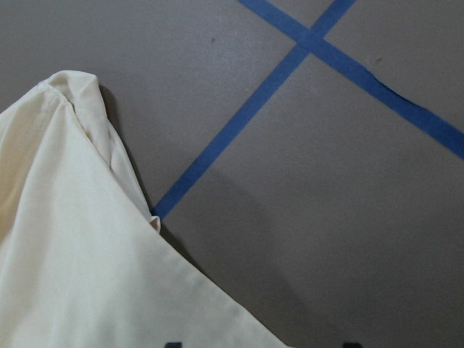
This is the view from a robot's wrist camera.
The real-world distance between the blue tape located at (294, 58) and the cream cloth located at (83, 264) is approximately 17 centimetres.
